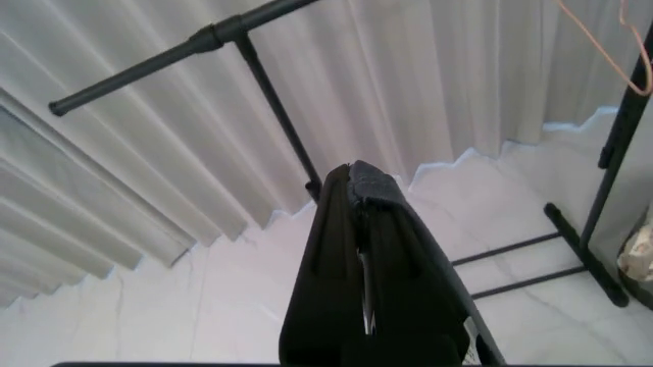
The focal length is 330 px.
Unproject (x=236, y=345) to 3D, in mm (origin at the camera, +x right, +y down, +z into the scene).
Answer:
(-368, 673, 1382)

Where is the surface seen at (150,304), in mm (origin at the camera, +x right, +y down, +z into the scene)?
(-886, 610, 1677)

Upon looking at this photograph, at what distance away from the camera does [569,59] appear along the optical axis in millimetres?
1236

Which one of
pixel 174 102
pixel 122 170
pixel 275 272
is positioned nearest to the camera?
pixel 174 102

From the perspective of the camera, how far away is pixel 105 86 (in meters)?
0.497

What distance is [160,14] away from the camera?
1010 mm

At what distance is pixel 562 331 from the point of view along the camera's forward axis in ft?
3.372

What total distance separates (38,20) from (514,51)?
155.9cm

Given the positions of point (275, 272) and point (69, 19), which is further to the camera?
point (275, 272)

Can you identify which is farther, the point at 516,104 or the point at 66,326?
the point at 66,326

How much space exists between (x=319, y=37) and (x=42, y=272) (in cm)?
195.8

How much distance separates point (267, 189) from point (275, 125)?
40.3 centimetres

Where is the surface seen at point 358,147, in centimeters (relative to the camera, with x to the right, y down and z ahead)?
(15.4, -16.7, 146.7)

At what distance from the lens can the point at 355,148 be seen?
146.8 centimetres

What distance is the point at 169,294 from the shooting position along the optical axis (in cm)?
167.7

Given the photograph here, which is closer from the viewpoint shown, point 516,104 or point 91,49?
point 91,49

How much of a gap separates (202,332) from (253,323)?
0.841 feet

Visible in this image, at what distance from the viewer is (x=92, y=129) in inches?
48.51

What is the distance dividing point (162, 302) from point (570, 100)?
2.110 metres

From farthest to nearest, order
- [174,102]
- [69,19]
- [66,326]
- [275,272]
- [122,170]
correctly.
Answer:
[66,326] > [275,272] > [122,170] > [174,102] > [69,19]

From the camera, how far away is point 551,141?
1.475m

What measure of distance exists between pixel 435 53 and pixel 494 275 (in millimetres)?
838

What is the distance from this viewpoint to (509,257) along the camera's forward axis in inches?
48.19
